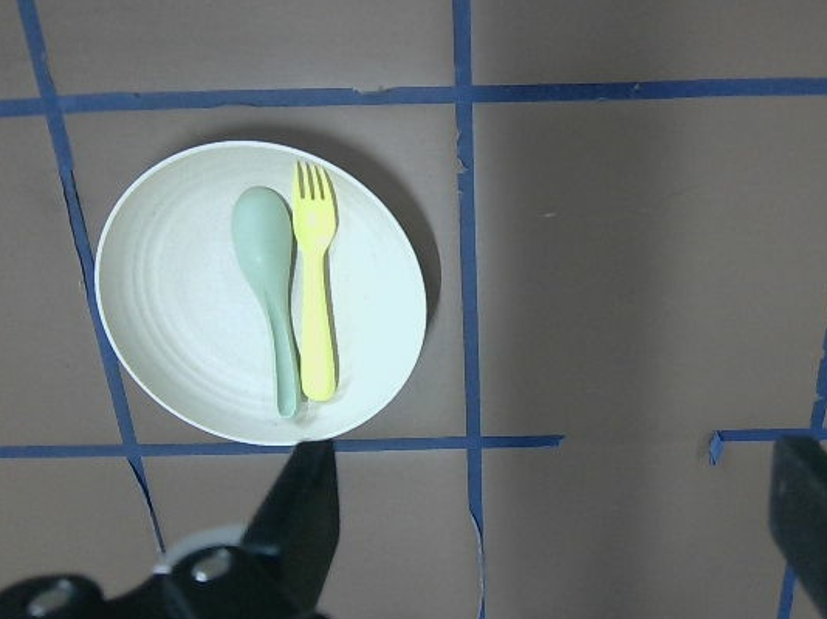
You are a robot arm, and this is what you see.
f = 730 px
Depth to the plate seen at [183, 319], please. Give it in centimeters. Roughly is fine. 47 centimeters
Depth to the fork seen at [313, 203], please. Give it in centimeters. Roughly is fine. 43 centimeters
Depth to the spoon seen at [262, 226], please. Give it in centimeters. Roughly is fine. 44 centimeters
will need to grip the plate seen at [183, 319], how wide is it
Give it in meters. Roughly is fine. 0.20 meters
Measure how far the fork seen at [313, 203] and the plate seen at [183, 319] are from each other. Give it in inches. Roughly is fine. 5 inches
